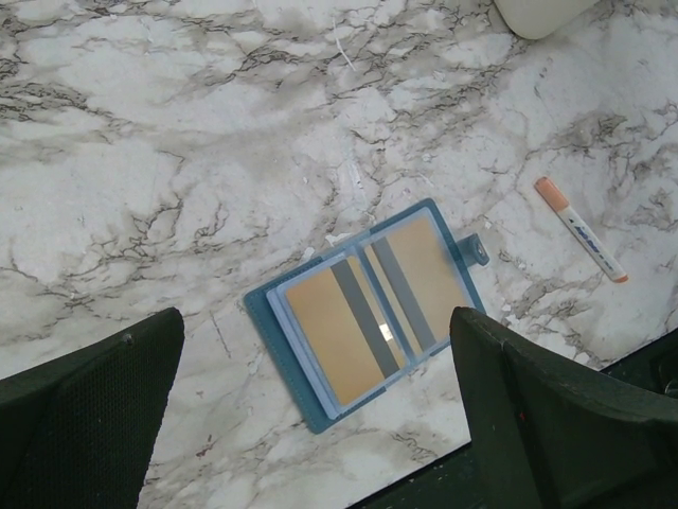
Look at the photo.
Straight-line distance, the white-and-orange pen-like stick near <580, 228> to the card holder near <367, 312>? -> 8.4 inches
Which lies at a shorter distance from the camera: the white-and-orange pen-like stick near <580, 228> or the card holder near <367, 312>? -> the card holder
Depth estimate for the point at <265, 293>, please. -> 11.5 inches
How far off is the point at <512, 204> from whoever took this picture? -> 14.8 inches
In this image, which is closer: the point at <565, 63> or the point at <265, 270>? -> the point at <265, 270>
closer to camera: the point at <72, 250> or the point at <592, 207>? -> the point at <72, 250>
